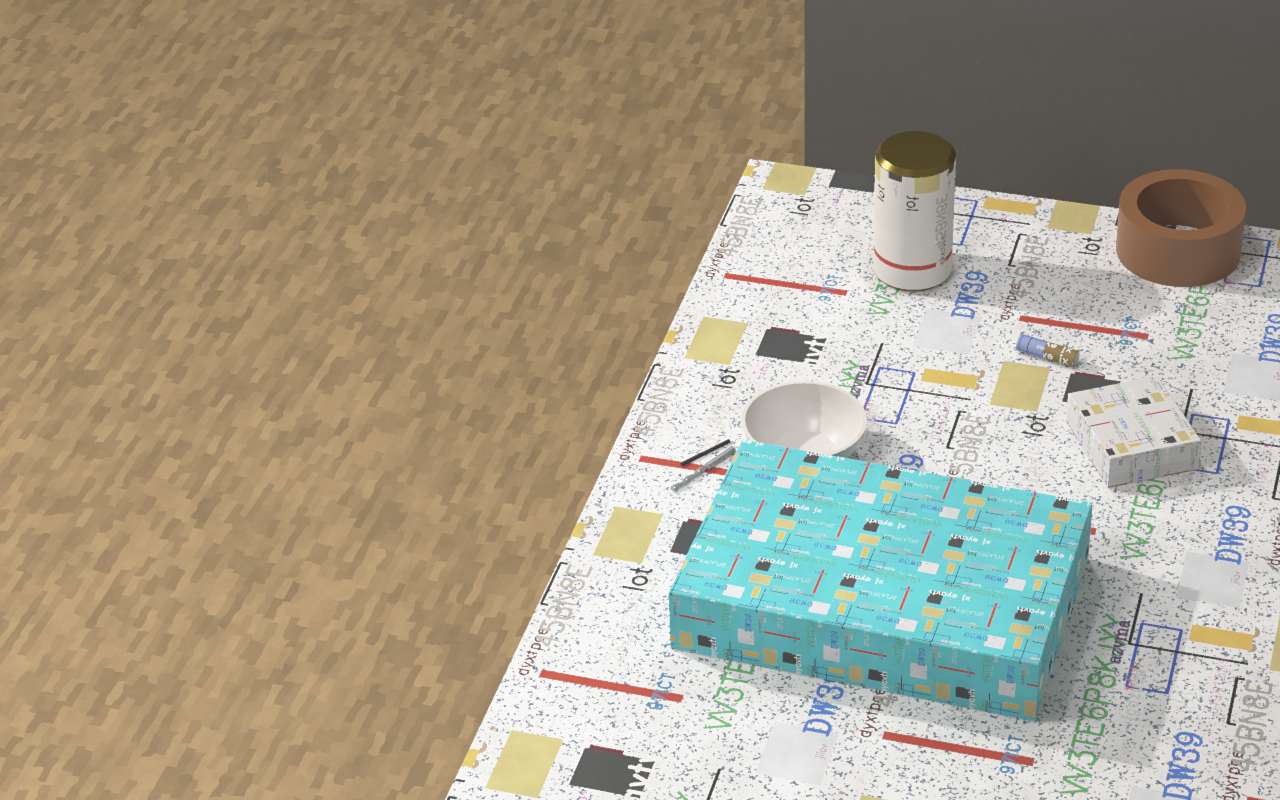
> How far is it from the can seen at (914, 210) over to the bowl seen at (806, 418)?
About 0.21m apart.
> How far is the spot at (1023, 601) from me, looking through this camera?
That's 2.13m.
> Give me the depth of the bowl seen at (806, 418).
2.37m, roughly.
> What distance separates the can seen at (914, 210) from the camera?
Its depth is about 2.47m.
